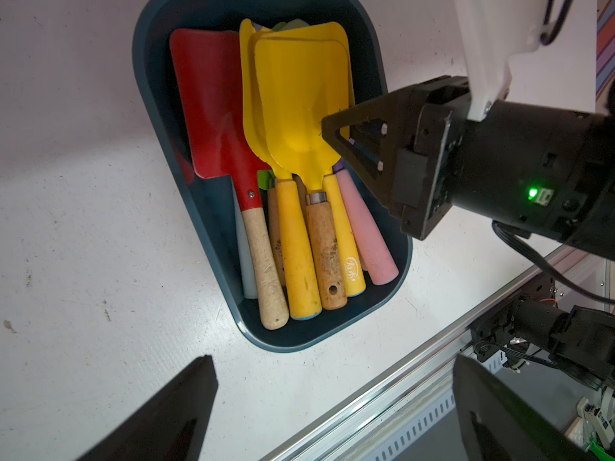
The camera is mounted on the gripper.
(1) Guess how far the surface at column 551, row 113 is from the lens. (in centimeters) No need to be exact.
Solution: 11
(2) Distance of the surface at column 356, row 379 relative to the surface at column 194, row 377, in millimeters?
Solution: 286
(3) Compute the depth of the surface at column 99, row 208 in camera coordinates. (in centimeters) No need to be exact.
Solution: 21
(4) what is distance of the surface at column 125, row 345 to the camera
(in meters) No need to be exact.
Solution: 0.23
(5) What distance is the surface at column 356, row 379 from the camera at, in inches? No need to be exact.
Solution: 13
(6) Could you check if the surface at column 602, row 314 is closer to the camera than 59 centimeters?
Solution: Yes.
